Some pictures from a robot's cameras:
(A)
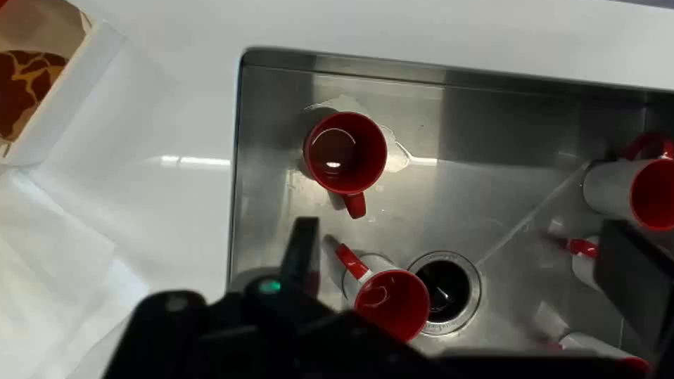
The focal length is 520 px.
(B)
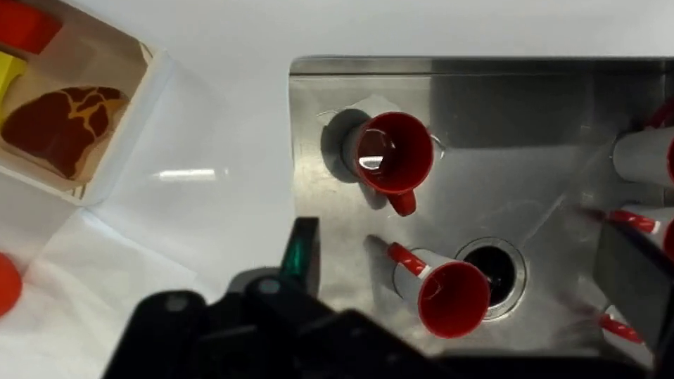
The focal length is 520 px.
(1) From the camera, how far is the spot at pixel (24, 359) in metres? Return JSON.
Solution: {"estimate_m": 0.429}
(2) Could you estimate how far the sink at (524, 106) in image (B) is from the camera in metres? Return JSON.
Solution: {"estimate_m": 0.686}
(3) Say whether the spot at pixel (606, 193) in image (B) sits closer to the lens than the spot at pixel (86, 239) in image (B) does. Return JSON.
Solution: {"estimate": false}
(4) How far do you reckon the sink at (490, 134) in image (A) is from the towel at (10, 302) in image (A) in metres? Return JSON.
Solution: {"estimate_m": 0.560}
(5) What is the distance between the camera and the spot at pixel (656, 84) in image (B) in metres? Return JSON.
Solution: {"estimate_m": 0.723}
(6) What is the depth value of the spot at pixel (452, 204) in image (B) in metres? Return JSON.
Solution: {"estimate_m": 0.679}
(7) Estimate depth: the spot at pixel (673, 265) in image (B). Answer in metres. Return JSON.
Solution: {"estimate_m": 0.124}
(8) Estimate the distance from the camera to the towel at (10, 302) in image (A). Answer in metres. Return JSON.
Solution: {"estimate_m": 0.445}
